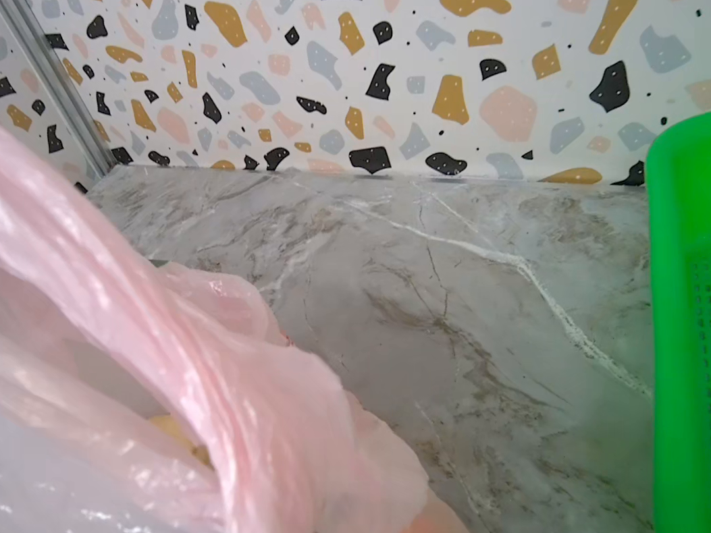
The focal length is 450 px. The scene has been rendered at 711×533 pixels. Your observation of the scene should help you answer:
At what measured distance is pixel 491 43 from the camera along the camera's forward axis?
48.9 cm

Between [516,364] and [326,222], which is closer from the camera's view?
[516,364]

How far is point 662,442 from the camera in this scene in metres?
0.22

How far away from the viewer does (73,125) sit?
0.75 metres

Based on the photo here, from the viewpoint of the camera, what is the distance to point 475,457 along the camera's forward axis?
32.3cm

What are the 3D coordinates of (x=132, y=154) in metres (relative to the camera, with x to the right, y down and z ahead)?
(-0.408, -0.189, 0.790)

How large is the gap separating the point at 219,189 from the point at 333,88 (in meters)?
0.21

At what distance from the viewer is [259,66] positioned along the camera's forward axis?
0.59m

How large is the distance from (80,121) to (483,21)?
2.174 ft

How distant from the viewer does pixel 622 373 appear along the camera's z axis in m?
0.35

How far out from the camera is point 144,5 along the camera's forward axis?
0.59m

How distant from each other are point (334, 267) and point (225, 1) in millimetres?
335

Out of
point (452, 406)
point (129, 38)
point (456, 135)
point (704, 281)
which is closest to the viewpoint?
point (452, 406)

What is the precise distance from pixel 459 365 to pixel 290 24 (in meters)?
0.41

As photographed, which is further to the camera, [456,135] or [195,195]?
[195,195]

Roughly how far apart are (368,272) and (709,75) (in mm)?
332

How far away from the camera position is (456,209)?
0.52 meters

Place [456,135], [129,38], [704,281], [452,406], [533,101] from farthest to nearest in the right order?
1. [129,38]
2. [456,135]
3. [533,101]
4. [704,281]
5. [452,406]

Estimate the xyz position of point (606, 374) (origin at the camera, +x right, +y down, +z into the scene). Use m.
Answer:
(0.180, 0.075, 0.355)

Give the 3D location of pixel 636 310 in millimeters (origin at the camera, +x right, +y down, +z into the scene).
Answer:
(218, 34, 391)

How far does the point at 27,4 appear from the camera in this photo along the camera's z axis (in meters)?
0.66

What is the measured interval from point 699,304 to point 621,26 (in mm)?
235
